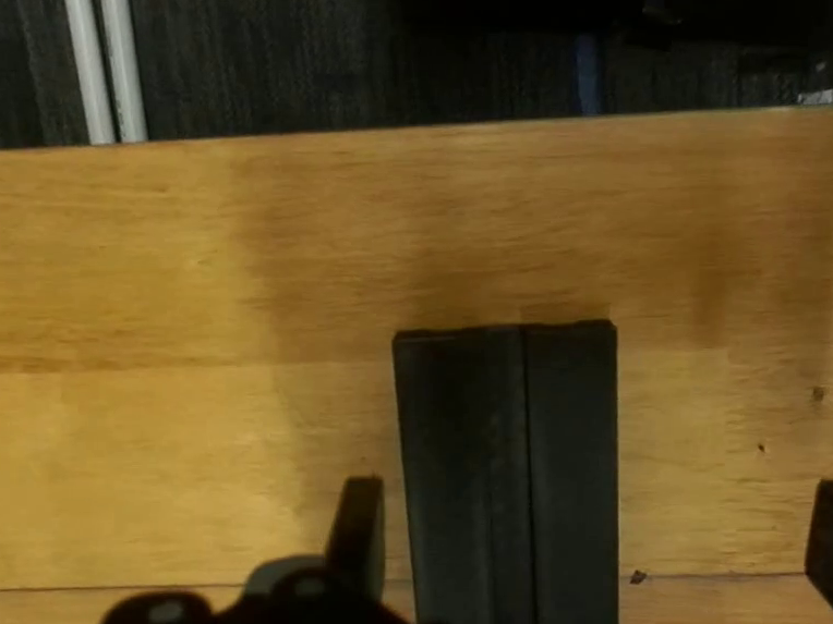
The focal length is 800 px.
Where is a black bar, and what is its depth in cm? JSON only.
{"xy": [569, 352], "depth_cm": 22.9}
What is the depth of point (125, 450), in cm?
26.1
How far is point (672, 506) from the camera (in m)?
0.255
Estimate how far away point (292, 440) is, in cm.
25.6
